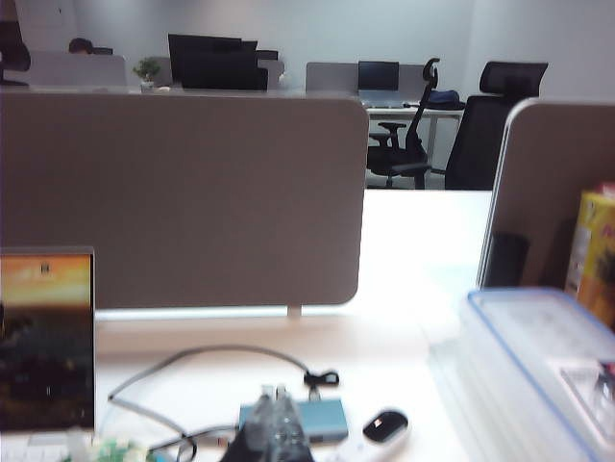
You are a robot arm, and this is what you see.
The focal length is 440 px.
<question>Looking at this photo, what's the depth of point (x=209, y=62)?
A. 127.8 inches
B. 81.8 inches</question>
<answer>B. 81.8 inches</answer>
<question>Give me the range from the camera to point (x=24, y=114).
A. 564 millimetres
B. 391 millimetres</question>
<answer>A. 564 millimetres</answer>
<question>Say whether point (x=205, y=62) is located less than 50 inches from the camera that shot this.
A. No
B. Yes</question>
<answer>A. No</answer>
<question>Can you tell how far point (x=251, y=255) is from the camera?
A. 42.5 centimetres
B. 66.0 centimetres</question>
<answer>B. 66.0 centimetres</answer>
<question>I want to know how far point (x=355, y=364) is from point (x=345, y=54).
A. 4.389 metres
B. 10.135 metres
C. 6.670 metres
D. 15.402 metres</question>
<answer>A. 4.389 metres</answer>
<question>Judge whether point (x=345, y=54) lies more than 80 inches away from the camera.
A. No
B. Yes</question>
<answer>B. Yes</answer>
